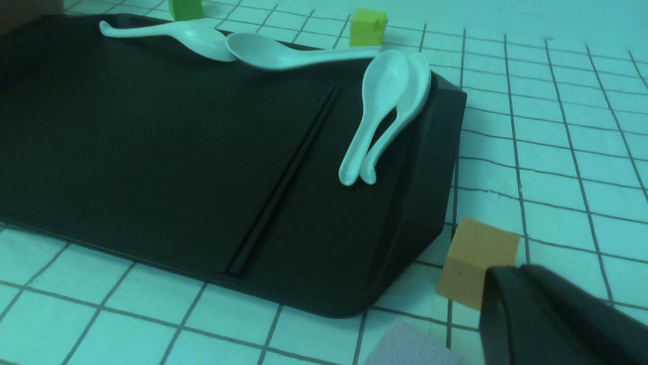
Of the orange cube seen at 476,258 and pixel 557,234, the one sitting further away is pixel 557,234.
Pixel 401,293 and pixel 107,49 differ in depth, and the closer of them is pixel 401,293.
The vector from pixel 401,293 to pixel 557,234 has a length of 11.2 centimeters.
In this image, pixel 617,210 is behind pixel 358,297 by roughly 5.0 centimeters.
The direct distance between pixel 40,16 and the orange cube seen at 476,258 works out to 51.0 centimeters.
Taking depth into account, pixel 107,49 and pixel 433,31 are 35.7 centimeters apart.
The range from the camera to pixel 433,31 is 52.1 centimeters.
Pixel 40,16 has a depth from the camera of 48.7 centimeters.
